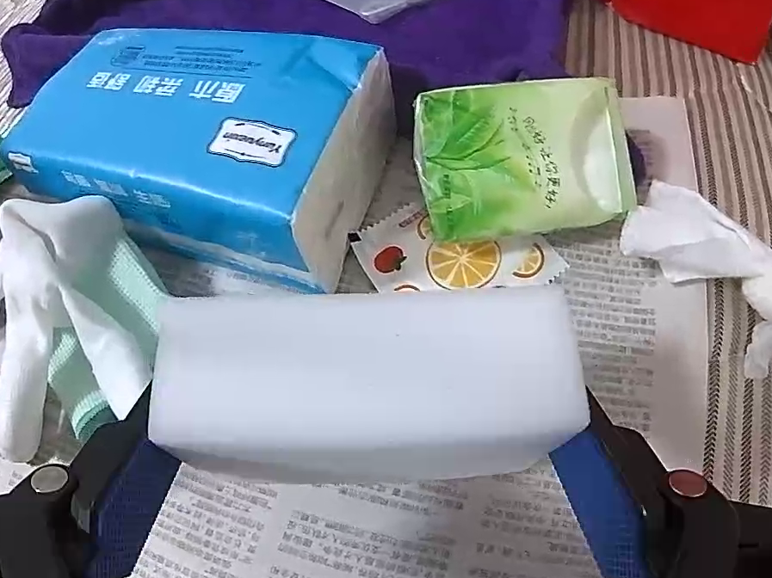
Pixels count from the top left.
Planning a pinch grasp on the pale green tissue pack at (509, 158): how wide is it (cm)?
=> 5.3 centimetres or so.
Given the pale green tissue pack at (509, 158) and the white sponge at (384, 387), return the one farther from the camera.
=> That's the pale green tissue pack.
